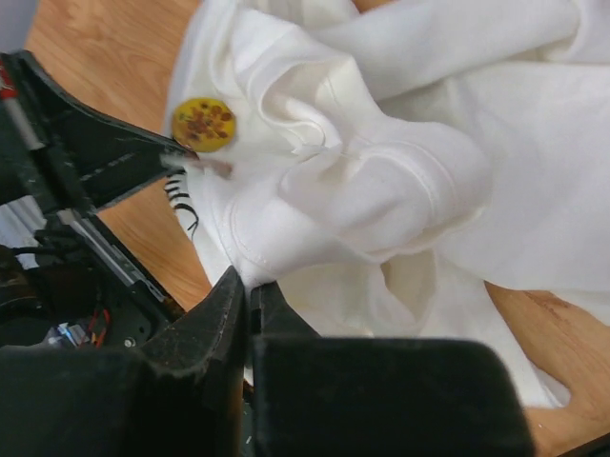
Please determine whether point <419, 94> is closer to the camera than point <295, 247>. Answer yes or no.
=> No.
From where the camera stands, is point <520, 346> or point <325, 345> closer?
=> Point <325, 345>.
Tell me which of point <371, 422> and point <471, 305> sits nearer to the lens.
=> Point <371, 422>.
Find the distance between point <571, 329> and the camera.
=> Around 25.9 cm.
I'm wondering how far point <419, 94> is from point <520, 346>.
=> Around 17.0 cm.
How much distance lies between point <571, 329> and point <471, 305>, point to point?
=> Around 5.6 cm.
How far off is point <295, 247> from point <371, 422>?
=> Around 9.5 cm.
